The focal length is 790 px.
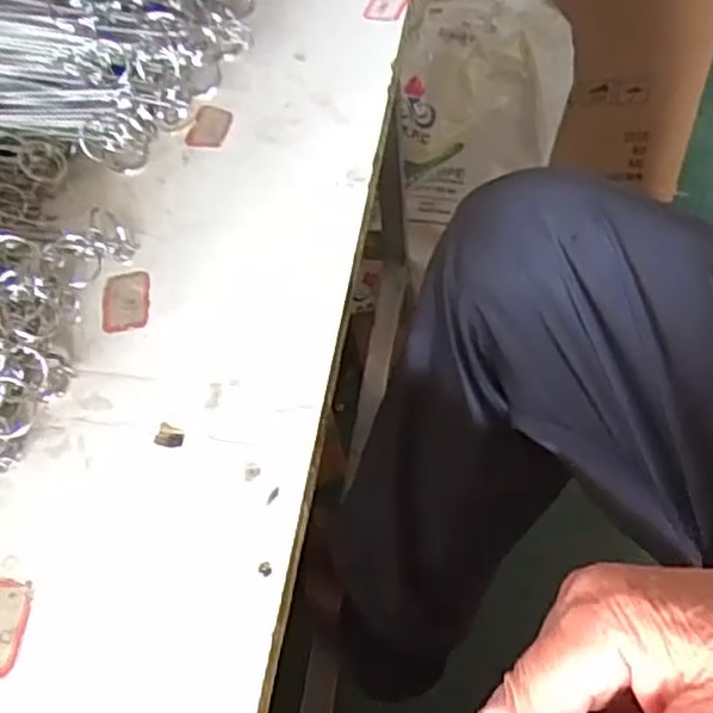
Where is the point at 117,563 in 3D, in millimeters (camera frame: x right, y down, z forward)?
(-93, 80, 307)

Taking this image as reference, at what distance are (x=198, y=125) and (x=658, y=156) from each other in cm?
93.4

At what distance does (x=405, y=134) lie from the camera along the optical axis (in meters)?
0.973

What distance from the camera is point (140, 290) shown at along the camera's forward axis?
1.266 ft

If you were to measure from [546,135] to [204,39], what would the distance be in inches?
27.34

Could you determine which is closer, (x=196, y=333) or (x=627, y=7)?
(x=196, y=333)

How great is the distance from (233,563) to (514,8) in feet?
2.702

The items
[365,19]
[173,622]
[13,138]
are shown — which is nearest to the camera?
[173,622]

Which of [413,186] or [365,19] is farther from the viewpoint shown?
[413,186]

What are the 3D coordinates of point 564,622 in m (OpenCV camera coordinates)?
(0.063, 0.081, 0.241)

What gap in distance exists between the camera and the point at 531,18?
3.062 ft

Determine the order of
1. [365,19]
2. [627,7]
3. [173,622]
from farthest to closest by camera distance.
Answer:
[627,7] > [365,19] > [173,622]

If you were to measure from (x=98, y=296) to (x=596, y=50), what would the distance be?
86.8cm

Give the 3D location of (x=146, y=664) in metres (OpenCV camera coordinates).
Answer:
(-0.076, 0.112, 0.287)

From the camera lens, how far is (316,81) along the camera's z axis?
47.1cm

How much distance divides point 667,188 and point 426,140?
47.8cm

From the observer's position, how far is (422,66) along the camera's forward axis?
943 millimetres

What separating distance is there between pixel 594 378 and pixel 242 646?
0.828 ft

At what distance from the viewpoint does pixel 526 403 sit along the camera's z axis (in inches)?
19.01

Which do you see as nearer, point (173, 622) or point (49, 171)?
point (173, 622)

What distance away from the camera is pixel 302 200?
0.420 metres

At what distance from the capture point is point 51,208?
0.426 metres

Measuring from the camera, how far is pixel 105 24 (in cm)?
42.0
